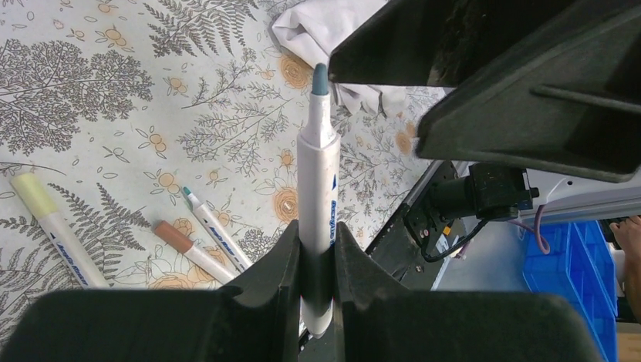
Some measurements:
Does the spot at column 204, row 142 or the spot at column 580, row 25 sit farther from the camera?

the spot at column 204, row 142

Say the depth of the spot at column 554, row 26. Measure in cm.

8.8 centimeters

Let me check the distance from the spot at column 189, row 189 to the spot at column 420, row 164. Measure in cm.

38.9 centimeters

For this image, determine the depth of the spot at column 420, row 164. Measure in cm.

55.7 centimeters

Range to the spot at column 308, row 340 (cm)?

33.4 centimeters

